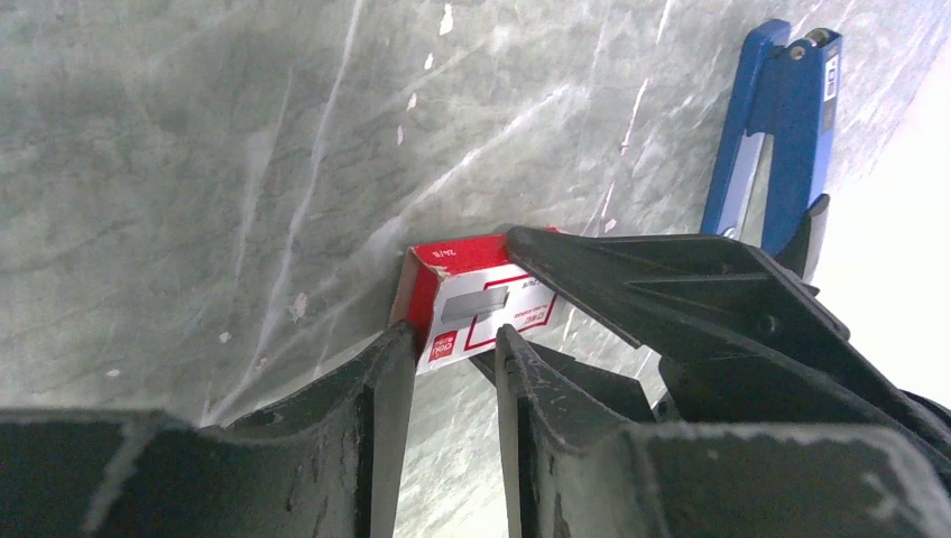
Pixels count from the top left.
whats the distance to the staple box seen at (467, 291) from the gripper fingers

12 millimeters.

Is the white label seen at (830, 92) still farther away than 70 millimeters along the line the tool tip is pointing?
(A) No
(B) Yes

(B)

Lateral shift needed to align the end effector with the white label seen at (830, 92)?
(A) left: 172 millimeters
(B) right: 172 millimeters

(B)

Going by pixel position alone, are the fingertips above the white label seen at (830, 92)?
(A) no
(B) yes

(A)

